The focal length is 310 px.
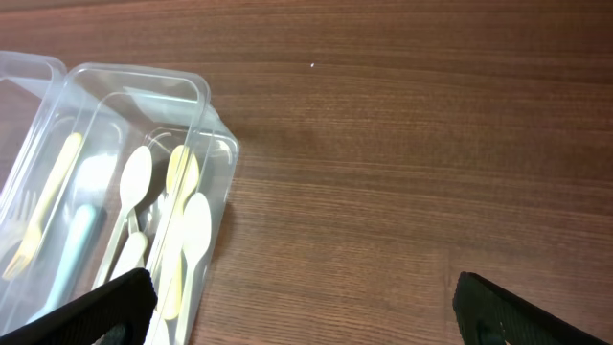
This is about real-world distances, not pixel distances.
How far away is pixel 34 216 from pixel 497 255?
44.0 centimetres

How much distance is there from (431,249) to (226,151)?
209 millimetres

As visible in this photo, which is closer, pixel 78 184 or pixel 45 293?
pixel 45 293

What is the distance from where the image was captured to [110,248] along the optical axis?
301 millimetres

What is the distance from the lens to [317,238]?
0.277 meters

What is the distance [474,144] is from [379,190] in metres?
0.095

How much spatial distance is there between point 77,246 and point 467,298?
0.351 meters

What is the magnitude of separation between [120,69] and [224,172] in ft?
0.402

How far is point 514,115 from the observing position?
0.281 m

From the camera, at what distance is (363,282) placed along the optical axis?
26.1 cm

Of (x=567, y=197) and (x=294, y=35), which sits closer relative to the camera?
(x=567, y=197)

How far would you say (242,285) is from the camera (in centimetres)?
27.5

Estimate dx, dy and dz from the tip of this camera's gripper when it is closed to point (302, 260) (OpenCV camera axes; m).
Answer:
(-0.001, 0.043, 0.179)

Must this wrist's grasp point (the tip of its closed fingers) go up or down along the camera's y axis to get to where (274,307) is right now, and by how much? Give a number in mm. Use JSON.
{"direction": "down", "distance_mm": 82}

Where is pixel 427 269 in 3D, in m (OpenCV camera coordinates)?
(0.102, 0.081, 0.255)

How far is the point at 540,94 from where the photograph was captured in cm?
28.3

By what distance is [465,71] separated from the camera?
0.301 meters

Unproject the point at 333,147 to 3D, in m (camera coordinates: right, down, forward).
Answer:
(0.029, -0.023, 0.300)

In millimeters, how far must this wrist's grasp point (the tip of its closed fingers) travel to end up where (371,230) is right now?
187

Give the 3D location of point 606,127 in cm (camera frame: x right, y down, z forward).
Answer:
(26.1, -3.7, 26.5)

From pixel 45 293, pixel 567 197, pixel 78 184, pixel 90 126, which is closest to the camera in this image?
pixel 567 197

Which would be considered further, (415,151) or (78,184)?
(78,184)

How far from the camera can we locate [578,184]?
0.838ft

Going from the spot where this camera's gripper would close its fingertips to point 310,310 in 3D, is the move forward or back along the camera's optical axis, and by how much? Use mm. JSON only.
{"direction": "forward", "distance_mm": 166}

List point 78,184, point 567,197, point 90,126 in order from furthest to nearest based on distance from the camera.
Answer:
point 78,184
point 90,126
point 567,197

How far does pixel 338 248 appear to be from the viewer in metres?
0.272

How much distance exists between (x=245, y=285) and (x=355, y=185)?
0.133 meters
